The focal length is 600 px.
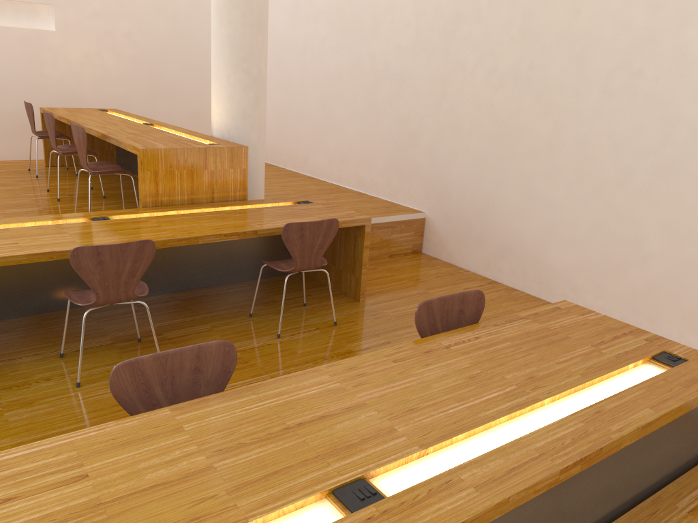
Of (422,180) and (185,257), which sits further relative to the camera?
(422,180)

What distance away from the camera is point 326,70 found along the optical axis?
6402mm

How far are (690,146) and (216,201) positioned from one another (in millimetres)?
3016

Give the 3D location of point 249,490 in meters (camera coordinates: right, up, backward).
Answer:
(-0.22, -0.52, -1.36)

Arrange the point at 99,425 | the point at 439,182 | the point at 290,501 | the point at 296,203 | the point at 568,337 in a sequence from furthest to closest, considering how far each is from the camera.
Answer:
the point at 439,182 > the point at 296,203 > the point at 568,337 > the point at 99,425 > the point at 290,501

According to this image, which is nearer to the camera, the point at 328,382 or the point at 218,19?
the point at 328,382

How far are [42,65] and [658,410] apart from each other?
686 cm

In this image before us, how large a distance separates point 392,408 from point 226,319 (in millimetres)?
2238

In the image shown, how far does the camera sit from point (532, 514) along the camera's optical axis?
1518 mm

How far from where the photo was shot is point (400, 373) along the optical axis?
1.95 m

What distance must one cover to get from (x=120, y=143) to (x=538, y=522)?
3.58 meters

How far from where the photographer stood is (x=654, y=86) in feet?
12.0

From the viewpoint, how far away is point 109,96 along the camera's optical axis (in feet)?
23.1

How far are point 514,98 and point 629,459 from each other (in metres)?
3.29

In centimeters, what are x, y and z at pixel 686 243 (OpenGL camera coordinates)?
(203, 11, -364)

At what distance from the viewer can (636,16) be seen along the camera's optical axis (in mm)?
3706

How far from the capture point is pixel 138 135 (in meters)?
4.42

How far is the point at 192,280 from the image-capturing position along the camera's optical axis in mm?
4214

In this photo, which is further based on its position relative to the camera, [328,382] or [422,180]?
[422,180]

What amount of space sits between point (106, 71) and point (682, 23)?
5.89m

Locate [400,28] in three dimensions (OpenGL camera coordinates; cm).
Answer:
(46, 209, -540)

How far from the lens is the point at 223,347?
189 cm

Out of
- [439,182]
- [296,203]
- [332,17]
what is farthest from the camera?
[332,17]
